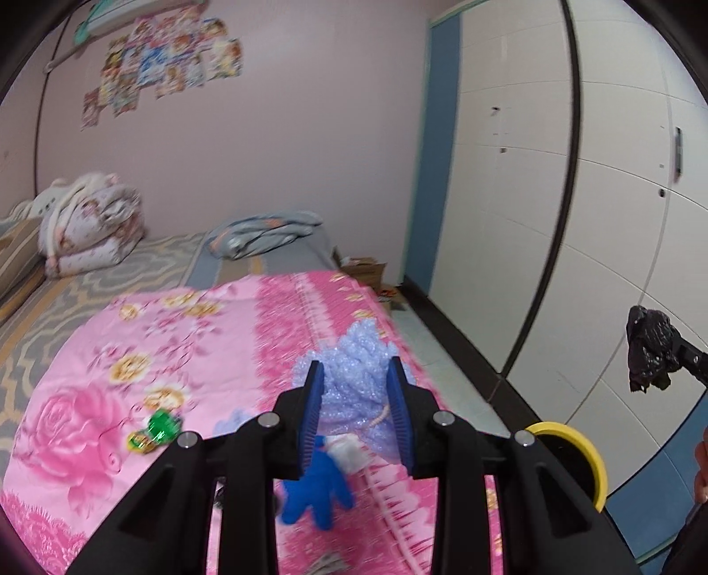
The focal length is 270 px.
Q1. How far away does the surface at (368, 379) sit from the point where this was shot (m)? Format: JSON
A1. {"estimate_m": 0.110}

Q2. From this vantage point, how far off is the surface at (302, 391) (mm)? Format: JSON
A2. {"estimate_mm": 95}

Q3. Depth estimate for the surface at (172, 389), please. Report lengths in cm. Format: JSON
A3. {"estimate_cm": 39.8}

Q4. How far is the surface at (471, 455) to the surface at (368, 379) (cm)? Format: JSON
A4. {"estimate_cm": 5.8}

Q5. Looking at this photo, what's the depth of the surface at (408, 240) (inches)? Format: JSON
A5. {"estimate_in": 73.9}

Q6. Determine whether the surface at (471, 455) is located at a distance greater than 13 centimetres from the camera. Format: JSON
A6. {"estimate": false}

